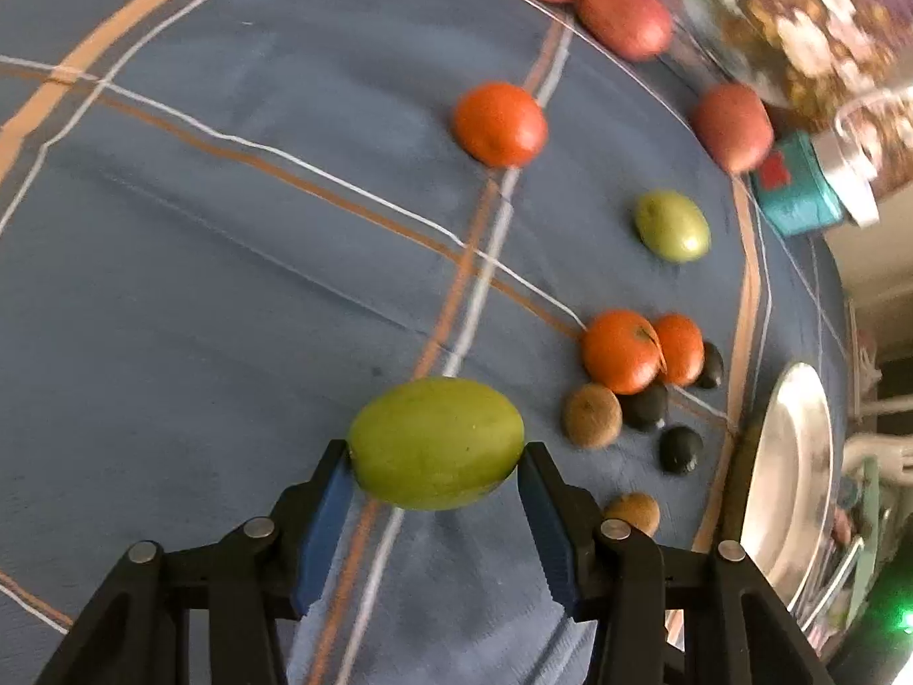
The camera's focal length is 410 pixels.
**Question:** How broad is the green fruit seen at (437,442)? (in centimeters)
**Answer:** 4.8

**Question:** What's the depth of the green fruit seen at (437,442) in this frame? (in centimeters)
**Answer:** 10.2

